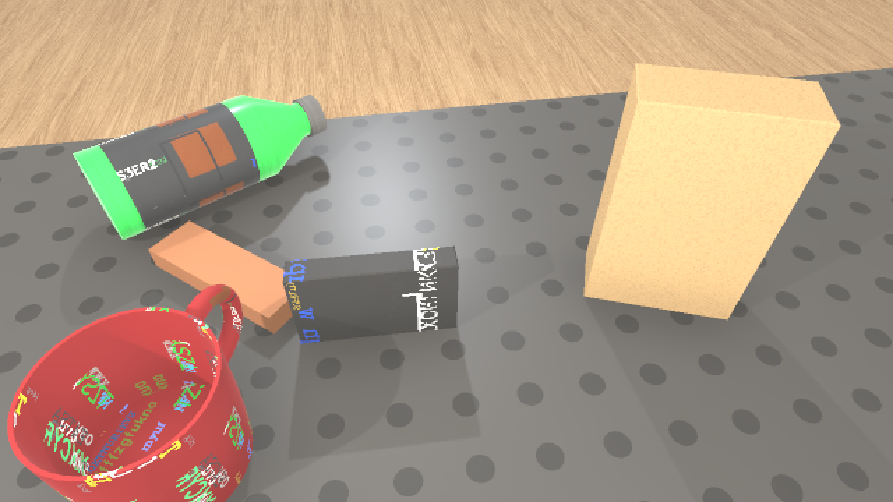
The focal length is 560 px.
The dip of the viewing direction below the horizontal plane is 45 deg.
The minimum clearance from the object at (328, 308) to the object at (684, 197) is 8.3 cm.
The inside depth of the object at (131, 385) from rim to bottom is 5.9 cm.
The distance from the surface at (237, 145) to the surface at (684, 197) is 28.6 cm.
